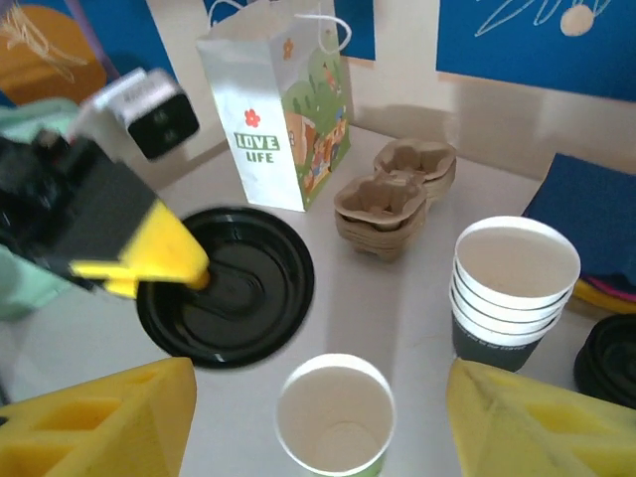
<question>Seen from in front of a backlit sign showing this photo, does the black lid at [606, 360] appear to the right or left of the green-sided white paper cup?</question>
<answer>Right.</answer>
<question>Which is horizontally closer to the left edge of the image, the black lid or the green-sided white paper cup?</question>
<answer>The green-sided white paper cup.</answer>
